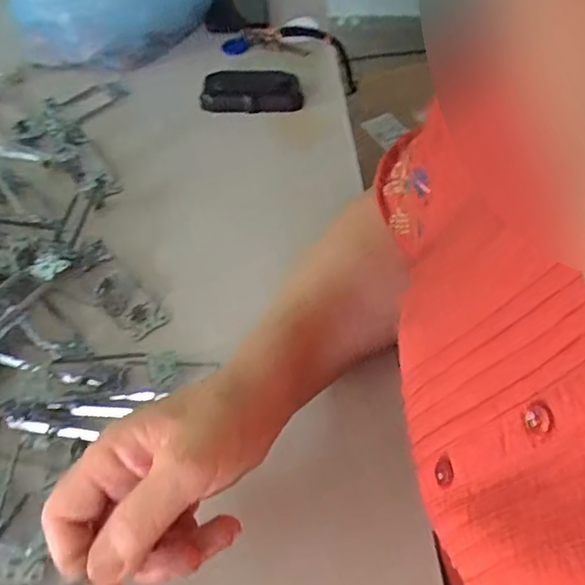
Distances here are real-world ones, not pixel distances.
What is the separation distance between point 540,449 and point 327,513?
160mm

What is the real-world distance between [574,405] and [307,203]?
37.6cm

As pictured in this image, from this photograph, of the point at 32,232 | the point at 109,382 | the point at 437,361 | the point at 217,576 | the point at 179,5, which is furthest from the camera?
the point at 179,5

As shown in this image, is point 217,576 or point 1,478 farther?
point 1,478

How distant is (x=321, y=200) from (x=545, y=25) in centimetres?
31.6

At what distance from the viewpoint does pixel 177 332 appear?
1.519 feet

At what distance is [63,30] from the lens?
0.654 meters

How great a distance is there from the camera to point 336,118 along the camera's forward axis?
59.9 centimetres

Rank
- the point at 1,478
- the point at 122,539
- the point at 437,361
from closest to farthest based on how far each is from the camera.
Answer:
the point at 122,539
the point at 437,361
the point at 1,478

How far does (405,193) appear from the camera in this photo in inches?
16.45

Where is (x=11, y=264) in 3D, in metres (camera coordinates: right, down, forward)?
(-0.219, -0.022, 0.466)

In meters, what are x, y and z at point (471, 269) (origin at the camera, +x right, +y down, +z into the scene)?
(0.086, -0.011, 0.289)

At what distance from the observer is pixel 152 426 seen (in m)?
0.302

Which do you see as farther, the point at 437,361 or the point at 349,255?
the point at 349,255

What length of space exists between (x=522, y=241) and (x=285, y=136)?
38.7 centimetres

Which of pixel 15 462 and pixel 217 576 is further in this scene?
pixel 15 462

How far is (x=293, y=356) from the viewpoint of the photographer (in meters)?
0.354

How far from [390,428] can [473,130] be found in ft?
1.137

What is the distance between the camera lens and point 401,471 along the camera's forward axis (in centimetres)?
42.4

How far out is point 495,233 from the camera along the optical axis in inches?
11.02

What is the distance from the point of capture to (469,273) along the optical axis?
28.9cm

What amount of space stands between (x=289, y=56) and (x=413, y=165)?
0.357m

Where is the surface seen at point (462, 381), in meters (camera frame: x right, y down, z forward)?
(0.083, 0.043, 0.293)
